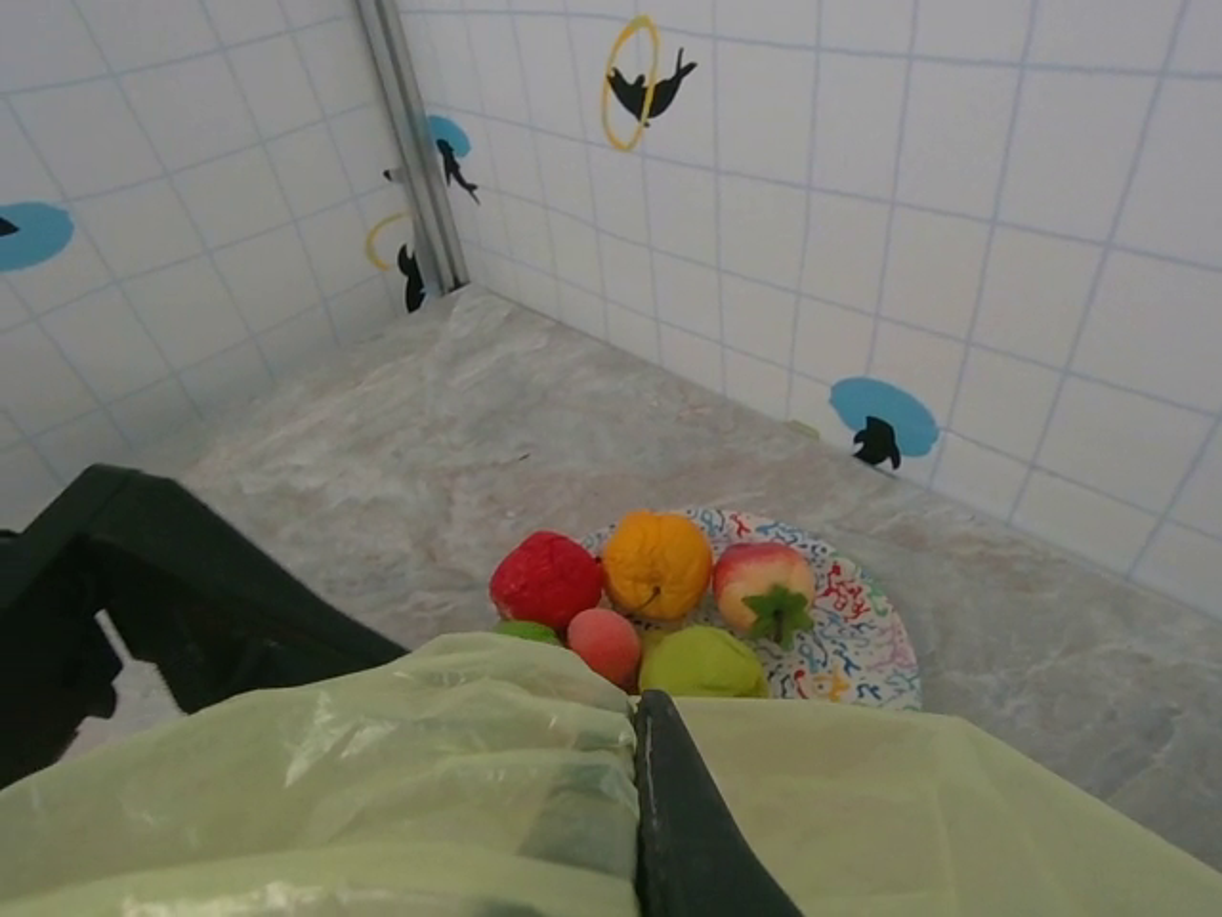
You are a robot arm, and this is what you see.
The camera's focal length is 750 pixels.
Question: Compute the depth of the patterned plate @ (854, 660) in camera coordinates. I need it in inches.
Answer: Looks like 17.0 in.

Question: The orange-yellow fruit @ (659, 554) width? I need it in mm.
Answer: That'd be about 65 mm.

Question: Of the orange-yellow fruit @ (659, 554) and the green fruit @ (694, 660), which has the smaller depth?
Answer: Should be the green fruit.

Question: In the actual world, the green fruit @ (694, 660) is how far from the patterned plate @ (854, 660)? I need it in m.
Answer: Just about 0.116 m.

